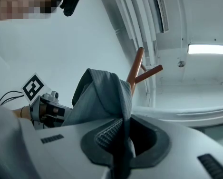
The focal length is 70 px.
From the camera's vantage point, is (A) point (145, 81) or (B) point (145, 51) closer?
(B) point (145, 51)

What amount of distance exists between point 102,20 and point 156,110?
1867 mm

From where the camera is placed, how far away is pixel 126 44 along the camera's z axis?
1291 mm

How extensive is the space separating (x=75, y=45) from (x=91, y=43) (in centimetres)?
19.2

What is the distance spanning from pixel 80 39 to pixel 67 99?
0.55 meters

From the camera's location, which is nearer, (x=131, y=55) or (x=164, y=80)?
(x=131, y=55)

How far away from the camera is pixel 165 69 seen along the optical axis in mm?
1594

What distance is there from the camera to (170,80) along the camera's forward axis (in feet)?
5.68

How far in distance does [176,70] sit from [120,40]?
5.636ft

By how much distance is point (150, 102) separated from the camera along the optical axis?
1.70m

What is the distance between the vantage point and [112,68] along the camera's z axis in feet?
3.31

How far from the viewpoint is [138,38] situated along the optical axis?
950 mm

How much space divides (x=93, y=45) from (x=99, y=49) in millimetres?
89

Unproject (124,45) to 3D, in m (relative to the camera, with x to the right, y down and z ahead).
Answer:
(0.226, -0.864, 1.241)

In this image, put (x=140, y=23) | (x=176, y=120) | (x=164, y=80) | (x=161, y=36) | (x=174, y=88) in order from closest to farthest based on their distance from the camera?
1. (x=140, y=23)
2. (x=161, y=36)
3. (x=176, y=120)
4. (x=174, y=88)
5. (x=164, y=80)

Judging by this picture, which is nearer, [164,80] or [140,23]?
[140,23]

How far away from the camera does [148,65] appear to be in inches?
51.14

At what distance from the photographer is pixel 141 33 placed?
0.89 m

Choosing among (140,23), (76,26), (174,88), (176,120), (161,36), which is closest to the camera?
(76,26)

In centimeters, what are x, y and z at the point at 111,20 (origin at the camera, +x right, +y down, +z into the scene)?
(-6.1, -112.0, 87.9)

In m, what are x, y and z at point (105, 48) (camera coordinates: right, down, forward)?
(-0.095, -0.544, 0.871)

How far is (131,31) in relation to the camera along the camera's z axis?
89.9cm

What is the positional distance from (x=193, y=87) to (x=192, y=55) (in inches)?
35.46
